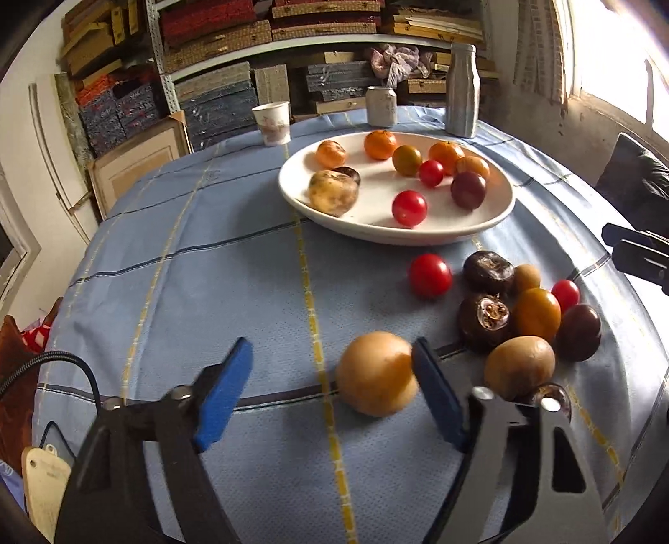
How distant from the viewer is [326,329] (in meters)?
0.166

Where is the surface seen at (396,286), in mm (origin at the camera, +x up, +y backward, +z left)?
(-8, -184, -48)

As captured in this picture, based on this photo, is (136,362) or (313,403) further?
(136,362)

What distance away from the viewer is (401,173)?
28.1 cm

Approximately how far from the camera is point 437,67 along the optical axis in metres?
0.952

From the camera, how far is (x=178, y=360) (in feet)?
0.516

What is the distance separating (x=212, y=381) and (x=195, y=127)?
1.410 m

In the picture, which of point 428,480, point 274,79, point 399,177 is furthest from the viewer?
point 274,79

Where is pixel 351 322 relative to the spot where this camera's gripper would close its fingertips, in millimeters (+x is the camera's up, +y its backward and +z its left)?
(4, -37, -14)

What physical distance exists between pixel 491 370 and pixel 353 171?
0.228m

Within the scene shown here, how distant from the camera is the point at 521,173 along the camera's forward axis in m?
0.290

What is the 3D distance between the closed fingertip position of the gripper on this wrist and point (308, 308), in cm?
5.2

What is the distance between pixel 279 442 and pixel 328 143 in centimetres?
31.1

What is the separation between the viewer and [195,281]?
0.692 feet

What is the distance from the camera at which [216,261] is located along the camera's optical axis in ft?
0.742

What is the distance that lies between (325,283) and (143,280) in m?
0.197

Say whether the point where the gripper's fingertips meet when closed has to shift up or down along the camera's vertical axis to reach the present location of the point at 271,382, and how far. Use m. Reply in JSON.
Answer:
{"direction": "down", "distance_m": 0.030}

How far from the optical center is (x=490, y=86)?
1.033m

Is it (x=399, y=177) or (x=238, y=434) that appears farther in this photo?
(x=399, y=177)

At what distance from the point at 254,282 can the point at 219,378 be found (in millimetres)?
129

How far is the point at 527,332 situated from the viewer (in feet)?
0.394

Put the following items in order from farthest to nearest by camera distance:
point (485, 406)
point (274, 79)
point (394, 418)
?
point (274, 79)
point (394, 418)
point (485, 406)

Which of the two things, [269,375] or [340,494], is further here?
[269,375]

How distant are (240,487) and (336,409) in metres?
0.073

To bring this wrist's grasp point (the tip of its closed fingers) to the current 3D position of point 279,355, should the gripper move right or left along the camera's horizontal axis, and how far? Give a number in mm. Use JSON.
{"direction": "left", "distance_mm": 32}

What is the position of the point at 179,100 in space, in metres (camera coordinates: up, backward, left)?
(0.887, -0.903, 0.766)

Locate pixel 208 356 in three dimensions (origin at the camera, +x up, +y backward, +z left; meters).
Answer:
(-0.056, -0.158, 0.085)
